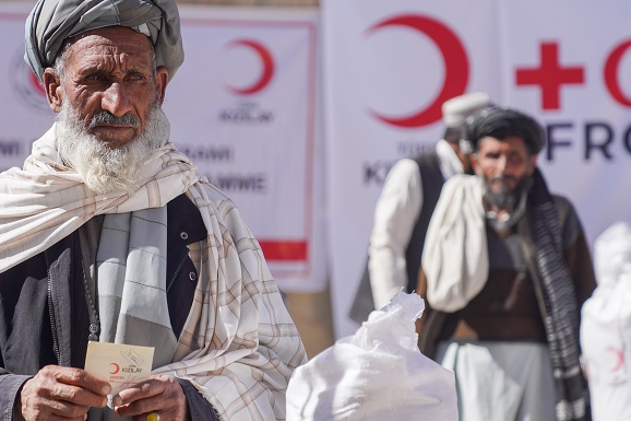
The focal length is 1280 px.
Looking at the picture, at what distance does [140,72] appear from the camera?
93.7 inches

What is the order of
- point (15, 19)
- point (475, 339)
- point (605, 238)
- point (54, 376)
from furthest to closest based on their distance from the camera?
point (15, 19) → point (605, 238) → point (475, 339) → point (54, 376)

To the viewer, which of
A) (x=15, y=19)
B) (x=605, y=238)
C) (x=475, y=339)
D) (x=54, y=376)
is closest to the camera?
(x=54, y=376)

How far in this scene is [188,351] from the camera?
7.77 ft

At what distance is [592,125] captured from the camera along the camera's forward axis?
28.9 ft

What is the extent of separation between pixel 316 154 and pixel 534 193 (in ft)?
13.6

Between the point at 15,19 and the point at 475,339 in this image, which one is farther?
the point at 15,19

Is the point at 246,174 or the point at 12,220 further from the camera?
the point at 246,174

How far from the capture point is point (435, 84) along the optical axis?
8.90 m

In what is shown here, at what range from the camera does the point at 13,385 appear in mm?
2138

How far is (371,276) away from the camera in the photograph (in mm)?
5073

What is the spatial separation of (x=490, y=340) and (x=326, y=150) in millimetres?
4172

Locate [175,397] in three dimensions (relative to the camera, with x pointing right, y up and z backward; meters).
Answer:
(-0.24, -0.32, -2.18)

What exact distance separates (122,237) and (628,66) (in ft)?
23.1

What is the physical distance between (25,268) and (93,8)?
1.62 ft

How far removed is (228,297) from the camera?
2.42 meters

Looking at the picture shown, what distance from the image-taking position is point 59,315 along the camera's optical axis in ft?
7.39

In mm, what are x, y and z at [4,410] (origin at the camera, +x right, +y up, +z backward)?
(-524, -337, -2124)

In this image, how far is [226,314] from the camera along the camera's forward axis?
2385 mm

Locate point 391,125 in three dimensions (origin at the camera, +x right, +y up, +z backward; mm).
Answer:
(518, 584, -8845)

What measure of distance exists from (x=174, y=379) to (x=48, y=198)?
42 centimetres

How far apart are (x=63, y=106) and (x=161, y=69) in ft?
0.66

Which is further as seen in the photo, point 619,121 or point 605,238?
point 619,121
